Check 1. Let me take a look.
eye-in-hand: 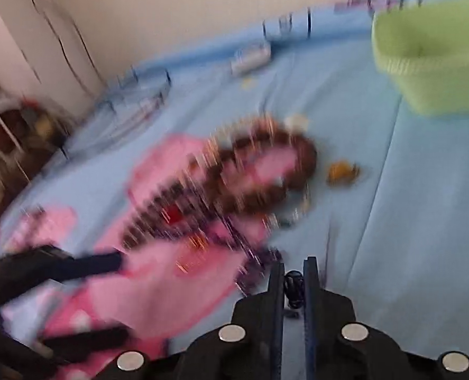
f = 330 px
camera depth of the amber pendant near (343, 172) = 21cm.
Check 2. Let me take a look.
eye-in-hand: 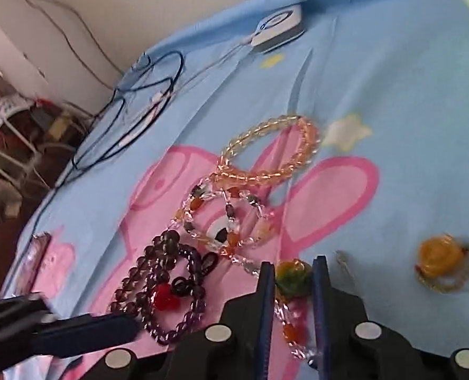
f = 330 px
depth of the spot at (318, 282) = 10cm.
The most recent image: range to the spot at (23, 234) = 54cm.
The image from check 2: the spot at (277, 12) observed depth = 35cm.
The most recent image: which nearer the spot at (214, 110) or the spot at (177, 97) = The spot at (214, 110).
